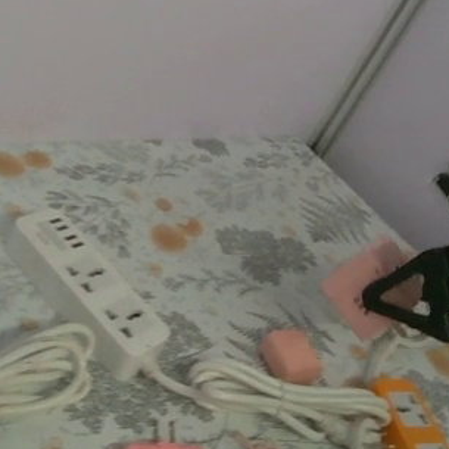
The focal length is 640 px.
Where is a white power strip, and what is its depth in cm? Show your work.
Pixel: (72, 273)
Endpoints: (22, 217), (150, 363)
Apparent size = sqrt((150 - 22)^2 + (363 - 217)^2) = 194 px
Physical size ≈ 16.4 cm
Depth = focal length * physical size / apparent size = 640 * 16.4 / 194 = 54.1 cm
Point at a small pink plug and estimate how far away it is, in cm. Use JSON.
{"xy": [289, 354], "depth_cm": 55.3}
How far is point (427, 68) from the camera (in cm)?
91.4
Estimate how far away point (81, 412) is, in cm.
45.0
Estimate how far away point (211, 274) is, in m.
0.64
